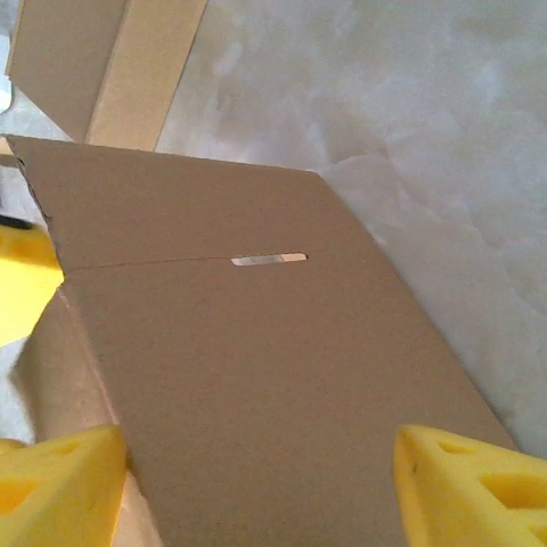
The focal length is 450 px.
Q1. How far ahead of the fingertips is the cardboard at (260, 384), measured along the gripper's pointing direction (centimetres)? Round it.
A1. 3

